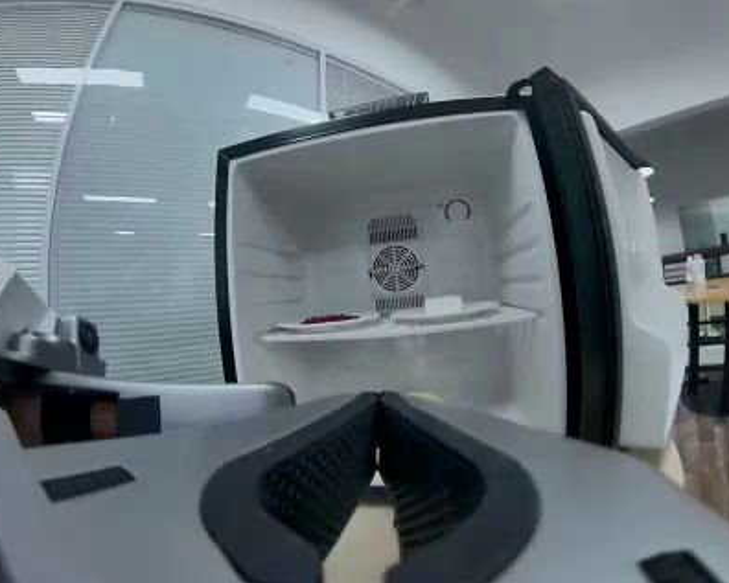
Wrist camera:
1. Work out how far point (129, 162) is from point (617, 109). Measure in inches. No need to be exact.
131 in
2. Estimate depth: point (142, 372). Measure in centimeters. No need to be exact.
84 cm
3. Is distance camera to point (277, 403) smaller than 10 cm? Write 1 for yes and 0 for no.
0
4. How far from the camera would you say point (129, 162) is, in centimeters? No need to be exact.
81 cm
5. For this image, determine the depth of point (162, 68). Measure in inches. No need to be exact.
33 in
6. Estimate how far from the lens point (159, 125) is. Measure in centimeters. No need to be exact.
87 cm
